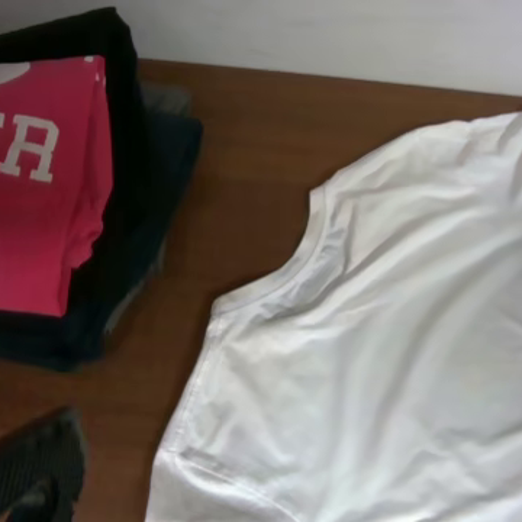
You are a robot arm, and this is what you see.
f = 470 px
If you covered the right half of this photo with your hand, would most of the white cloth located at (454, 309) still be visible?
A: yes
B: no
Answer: B: no
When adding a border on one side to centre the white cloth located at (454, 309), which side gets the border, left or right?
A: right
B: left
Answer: A: right
